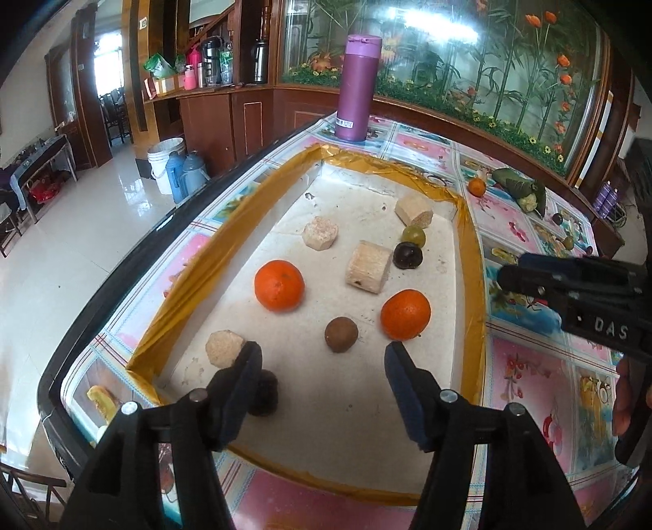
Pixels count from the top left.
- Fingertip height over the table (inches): 1
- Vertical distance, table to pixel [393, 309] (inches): 1
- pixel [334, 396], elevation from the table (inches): 0
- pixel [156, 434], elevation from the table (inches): 3
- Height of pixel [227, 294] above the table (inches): 0
